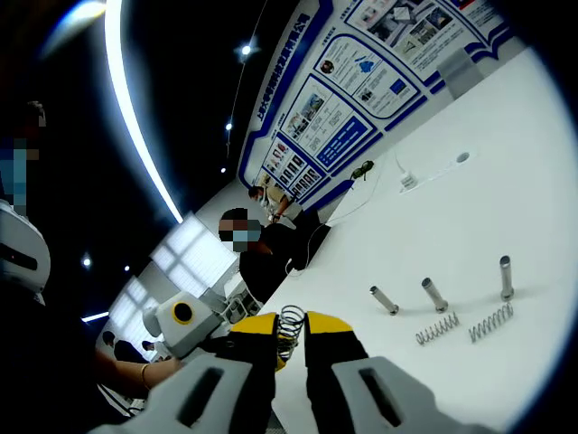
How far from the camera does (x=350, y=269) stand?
0.41m

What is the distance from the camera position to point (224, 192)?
4872mm

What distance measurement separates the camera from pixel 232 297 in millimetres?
1953

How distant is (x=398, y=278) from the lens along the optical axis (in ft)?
0.87

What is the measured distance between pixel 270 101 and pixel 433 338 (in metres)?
3.13

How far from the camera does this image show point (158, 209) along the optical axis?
3.45m

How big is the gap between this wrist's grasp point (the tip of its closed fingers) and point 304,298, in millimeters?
390

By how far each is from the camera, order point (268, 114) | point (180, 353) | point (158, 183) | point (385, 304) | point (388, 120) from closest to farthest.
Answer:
point (180, 353) → point (385, 304) → point (388, 120) → point (158, 183) → point (268, 114)

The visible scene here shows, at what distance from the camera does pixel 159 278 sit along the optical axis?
371.8 cm

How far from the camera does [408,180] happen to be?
41.6 centimetres

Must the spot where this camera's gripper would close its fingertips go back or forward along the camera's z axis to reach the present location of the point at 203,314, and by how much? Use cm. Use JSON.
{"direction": "forward", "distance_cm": 6.7}

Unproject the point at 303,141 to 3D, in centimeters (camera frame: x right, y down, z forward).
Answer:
(18.1, -128.2, 277.7)

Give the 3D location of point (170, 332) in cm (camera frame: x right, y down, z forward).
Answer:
(-13.3, 11.8, 15.0)

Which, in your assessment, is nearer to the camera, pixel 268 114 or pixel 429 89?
pixel 429 89

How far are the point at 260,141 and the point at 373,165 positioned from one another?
112.90 inches

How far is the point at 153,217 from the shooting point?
3.45 metres

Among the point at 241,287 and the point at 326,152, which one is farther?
the point at 326,152

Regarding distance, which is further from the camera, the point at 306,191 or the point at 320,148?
the point at 306,191

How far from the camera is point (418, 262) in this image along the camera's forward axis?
0.25m

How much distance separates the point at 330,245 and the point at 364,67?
199.6 cm

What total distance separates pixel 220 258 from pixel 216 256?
122 millimetres

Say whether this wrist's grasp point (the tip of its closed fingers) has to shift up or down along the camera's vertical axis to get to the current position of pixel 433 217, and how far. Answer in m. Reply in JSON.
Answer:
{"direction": "up", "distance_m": 0.073}

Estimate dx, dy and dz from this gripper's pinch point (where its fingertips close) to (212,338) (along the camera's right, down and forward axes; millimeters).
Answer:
(-98, 74, 55)

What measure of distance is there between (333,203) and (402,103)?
2274 mm

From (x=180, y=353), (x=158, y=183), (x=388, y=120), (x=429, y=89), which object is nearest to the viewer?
(x=180, y=353)

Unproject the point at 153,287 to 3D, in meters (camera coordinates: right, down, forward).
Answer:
(-3.447, 1.572, 3.590)

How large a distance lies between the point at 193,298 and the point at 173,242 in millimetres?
4847
